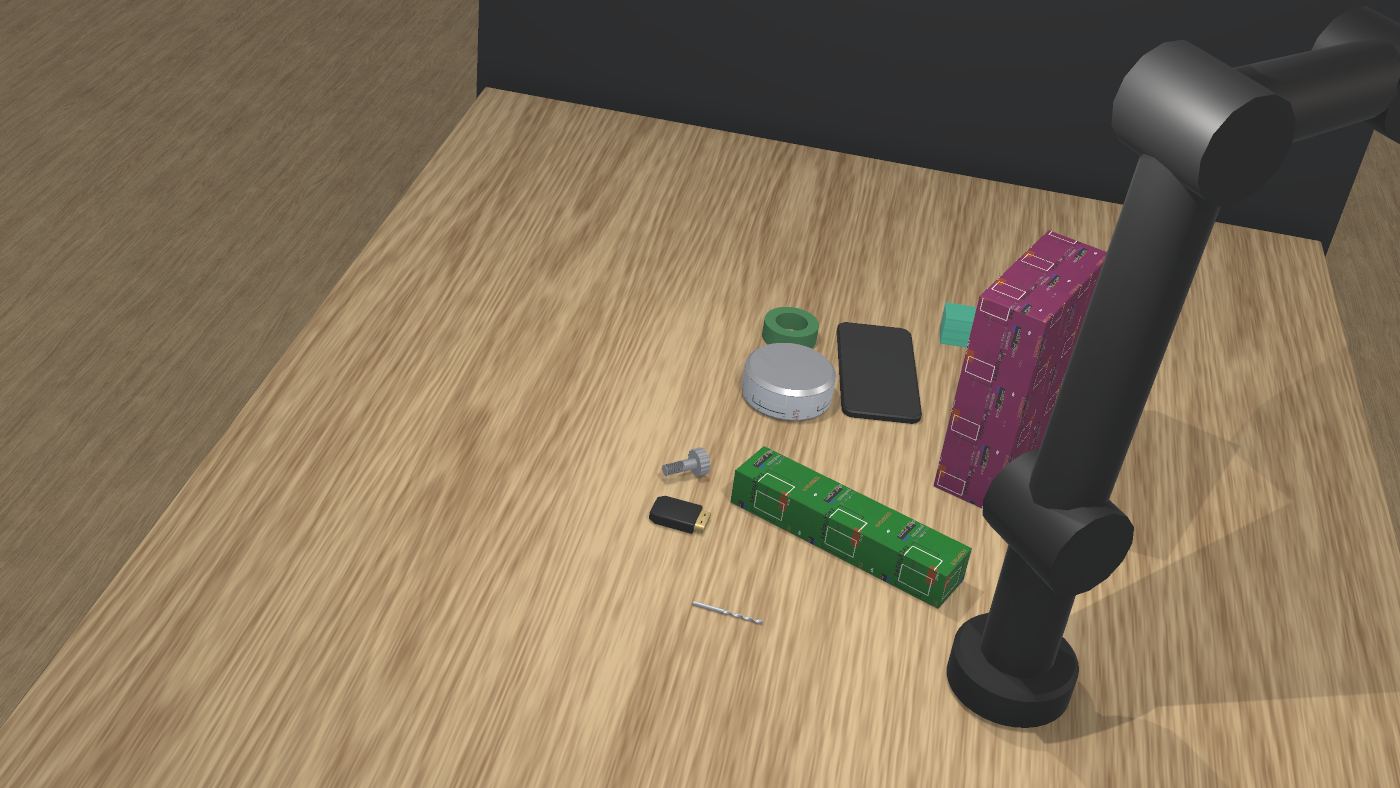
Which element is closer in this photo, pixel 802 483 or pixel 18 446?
pixel 802 483

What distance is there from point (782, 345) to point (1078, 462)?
482mm

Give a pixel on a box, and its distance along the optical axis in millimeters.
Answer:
(1016, 362), 1316 millimeters

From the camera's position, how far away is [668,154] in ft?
6.192

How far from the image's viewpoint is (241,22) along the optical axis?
3.840 metres

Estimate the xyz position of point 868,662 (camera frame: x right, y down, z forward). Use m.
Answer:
(0.129, 0.205, 1.233)

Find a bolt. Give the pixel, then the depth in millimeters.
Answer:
(693, 463), 1387 millimeters

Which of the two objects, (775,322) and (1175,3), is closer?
(775,322)

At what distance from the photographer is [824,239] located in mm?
1762

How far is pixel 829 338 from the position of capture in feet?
5.250

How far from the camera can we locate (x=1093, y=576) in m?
1.125

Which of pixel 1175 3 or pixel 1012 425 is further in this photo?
pixel 1175 3

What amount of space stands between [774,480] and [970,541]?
176 millimetres

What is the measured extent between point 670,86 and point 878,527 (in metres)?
0.807

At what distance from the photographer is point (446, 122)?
3529mm

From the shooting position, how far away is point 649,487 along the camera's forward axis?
1.378 metres

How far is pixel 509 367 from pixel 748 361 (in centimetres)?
22.2

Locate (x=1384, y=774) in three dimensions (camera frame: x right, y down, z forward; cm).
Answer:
(50.7, 28.2, 119.5)

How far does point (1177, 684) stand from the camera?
125.0 cm
